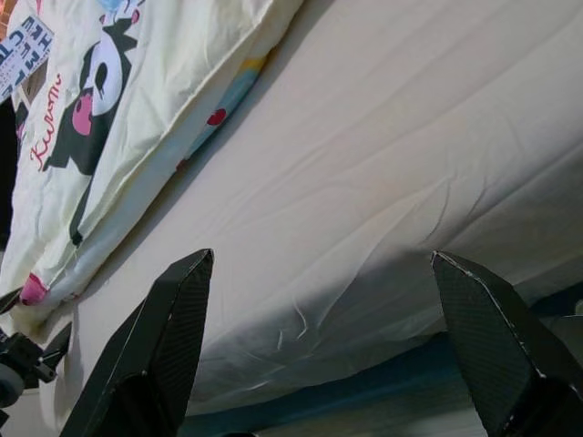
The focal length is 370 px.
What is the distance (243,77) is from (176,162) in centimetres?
7.5

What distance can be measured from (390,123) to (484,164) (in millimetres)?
43

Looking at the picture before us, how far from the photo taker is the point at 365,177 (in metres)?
0.162

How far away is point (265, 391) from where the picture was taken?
27.1cm

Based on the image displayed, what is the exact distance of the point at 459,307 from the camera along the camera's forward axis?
9.5 centimetres

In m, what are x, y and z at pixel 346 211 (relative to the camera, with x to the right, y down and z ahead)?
(0.025, -0.001, 0.167)

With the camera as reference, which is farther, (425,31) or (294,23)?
(294,23)

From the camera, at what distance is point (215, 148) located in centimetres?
24.5

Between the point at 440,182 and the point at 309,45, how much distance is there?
0.106 m

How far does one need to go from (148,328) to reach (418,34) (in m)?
0.149

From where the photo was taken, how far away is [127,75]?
11.33 inches

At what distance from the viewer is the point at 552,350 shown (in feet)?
0.223

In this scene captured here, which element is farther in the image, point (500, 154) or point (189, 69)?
point (189, 69)

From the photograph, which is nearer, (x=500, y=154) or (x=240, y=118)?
(x=500, y=154)

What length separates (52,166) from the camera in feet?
1.289

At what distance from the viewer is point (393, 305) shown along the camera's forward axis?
0.565 feet

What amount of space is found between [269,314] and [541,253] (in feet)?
0.421

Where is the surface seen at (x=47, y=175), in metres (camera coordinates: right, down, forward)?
(-0.265, -0.042, 0.401)

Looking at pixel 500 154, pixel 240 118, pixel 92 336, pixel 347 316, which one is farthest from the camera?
pixel 92 336

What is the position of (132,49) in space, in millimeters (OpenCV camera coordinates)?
(-122, -127, 283)

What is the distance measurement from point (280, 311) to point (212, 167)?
10.7 centimetres

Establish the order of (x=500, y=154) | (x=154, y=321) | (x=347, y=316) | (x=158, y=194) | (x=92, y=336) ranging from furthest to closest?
1. (x=92, y=336)
2. (x=158, y=194)
3. (x=347, y=316)
4. (x=500, y=154)
5. (x=154, y=321)

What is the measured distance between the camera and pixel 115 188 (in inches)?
10.62
